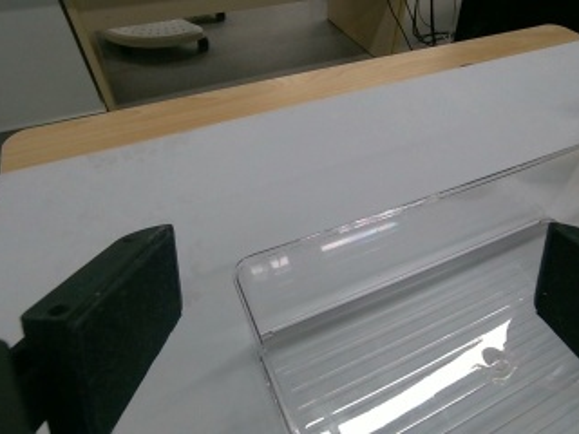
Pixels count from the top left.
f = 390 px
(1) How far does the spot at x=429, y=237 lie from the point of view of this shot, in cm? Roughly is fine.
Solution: 29 cm
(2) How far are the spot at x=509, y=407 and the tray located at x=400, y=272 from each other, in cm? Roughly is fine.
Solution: 10 cm
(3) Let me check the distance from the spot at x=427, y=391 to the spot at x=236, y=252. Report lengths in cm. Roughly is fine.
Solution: 15 cm
